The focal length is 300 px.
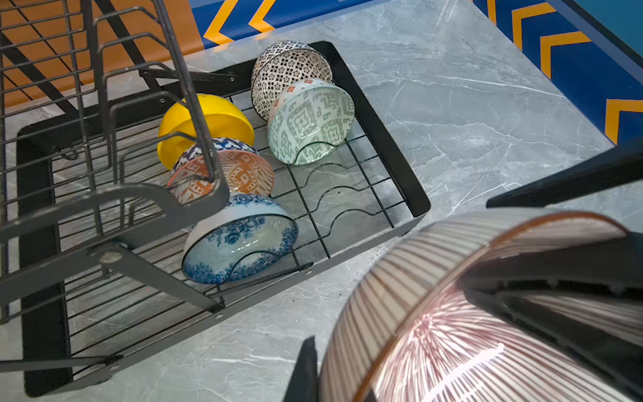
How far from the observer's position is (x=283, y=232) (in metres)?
0.350

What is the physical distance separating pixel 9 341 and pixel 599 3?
0.924m

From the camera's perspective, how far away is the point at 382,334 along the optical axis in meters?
0.064

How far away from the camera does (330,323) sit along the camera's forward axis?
353 mm

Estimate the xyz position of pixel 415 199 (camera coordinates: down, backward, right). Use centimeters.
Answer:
(-0.3, -36.1, 11.7)

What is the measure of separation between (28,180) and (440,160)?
52.1 centimetres

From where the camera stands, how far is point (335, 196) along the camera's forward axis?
0.405 metres

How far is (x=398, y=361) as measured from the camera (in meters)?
0.124

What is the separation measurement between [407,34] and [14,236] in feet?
1.981

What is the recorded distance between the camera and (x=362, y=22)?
21.74 inches

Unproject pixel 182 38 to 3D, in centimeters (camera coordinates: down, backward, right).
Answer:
(-26.2, -50.1, -23.7)

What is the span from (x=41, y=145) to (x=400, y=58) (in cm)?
54.1

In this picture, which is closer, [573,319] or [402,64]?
[573,319]

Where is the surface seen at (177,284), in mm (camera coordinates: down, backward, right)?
(49, -193, -91)

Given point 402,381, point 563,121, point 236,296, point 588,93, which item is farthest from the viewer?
point 588,93

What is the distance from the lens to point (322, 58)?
376 mm

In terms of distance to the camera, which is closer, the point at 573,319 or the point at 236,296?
the point at 573,319

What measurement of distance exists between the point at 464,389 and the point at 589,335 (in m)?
0.054

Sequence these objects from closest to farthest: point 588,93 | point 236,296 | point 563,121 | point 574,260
1. point 574,260
2. point 236,296
3. point 563,121
4. point 588,93

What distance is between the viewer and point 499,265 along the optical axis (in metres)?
0.104

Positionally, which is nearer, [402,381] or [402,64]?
[402,381]

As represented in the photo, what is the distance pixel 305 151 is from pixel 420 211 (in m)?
0.175

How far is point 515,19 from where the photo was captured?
1.951ft
